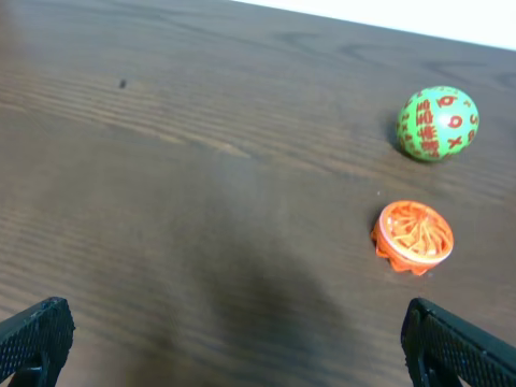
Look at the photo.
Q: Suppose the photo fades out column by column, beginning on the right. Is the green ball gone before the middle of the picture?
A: yes
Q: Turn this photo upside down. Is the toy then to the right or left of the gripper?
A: left
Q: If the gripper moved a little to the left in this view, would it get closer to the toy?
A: no
